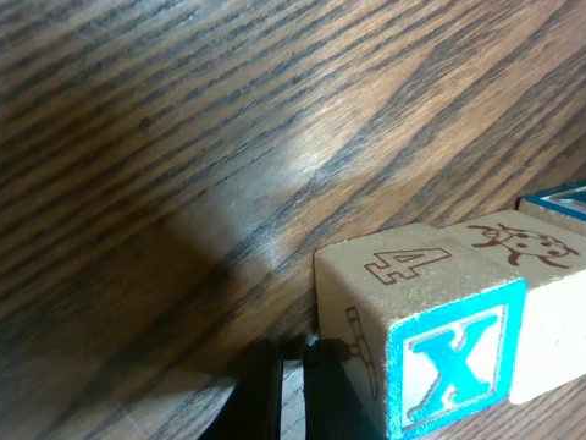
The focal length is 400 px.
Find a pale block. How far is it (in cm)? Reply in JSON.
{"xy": [423, 301], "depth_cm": 6.9}
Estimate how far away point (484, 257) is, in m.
0.080
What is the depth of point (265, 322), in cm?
9.3
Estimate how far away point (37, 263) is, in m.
0.071
